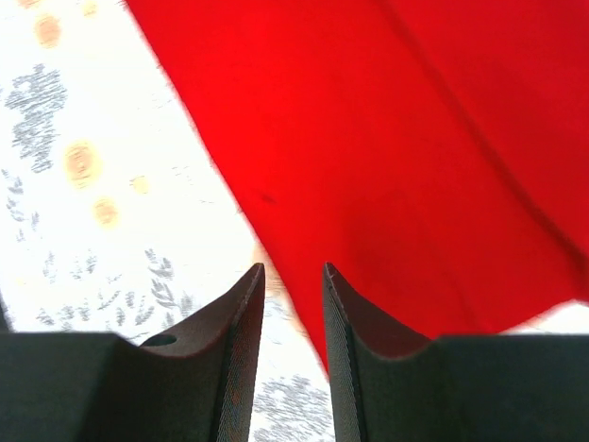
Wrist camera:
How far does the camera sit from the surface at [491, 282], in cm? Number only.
22.0
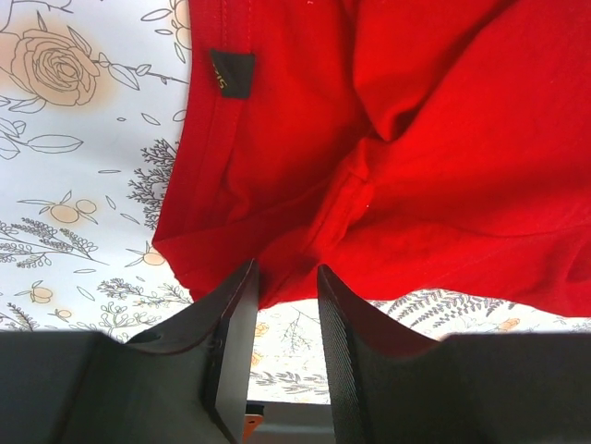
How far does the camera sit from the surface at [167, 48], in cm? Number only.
12.9
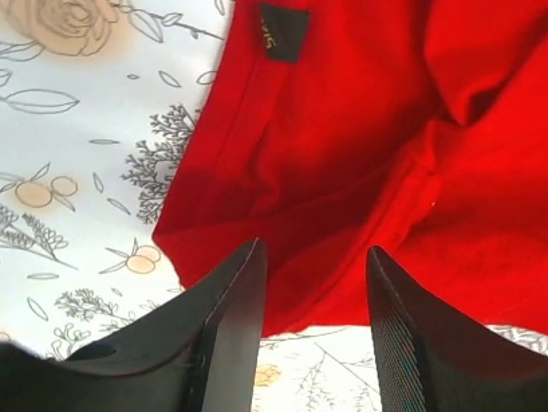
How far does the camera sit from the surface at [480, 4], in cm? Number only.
15.7
